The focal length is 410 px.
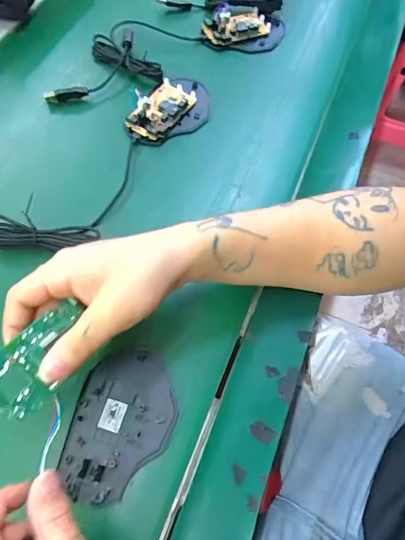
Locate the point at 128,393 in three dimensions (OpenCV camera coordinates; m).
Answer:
(-0.057, 0.095, 0.314)

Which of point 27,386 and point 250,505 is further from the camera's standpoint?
point 250,505

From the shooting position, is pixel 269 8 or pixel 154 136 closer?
pixel 154 136

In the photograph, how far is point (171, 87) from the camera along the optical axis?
1.536ft

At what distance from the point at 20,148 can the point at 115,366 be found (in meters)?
0.289

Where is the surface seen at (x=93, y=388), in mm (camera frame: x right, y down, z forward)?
(-83, 90, 314)

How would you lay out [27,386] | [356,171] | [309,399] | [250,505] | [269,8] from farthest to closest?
[269,8] → [309,399] → [356,171] → [250,505] → [27,386]

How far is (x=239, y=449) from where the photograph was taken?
30.0 centimetres

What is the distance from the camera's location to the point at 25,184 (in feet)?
1.552

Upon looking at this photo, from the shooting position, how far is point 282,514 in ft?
1.430

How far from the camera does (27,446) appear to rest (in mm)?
323

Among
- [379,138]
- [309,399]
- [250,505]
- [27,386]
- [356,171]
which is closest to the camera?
[27,386]

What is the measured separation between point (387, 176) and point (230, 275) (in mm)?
1356

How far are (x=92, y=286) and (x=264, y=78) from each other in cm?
39.9

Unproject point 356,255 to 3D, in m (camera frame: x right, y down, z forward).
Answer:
(0.117, -0.011, 0.312)

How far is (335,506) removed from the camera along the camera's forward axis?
0.395 meters

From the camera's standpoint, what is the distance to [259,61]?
0.519 meters

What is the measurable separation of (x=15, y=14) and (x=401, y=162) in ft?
4.172

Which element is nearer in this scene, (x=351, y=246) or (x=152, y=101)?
(x=351, y=246)

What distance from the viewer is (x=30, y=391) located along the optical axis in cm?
25.8

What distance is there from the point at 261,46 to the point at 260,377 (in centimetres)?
41.9

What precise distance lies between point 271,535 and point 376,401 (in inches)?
7.09

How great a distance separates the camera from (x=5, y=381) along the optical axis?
0.831ft
